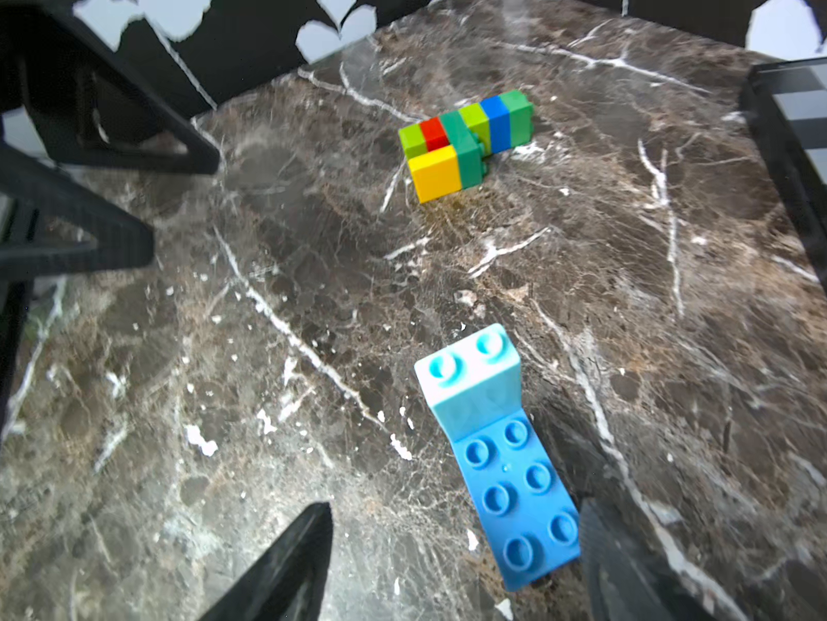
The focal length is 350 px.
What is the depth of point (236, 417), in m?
0.229
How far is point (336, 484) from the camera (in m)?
0.196
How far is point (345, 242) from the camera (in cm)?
30.0
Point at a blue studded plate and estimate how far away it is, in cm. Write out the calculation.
Pixel: (516, 495)
Opposite edges: (479, 515), (560, 482)
Span in pixels = sqrt((560 - 479)^2 + (515 - 482)^2) = 87 px
Real span ≈ 3.0 cm
Depth = focal length * real span / span in pixels = 350 * 3.0 / 87 = 12.1 cm
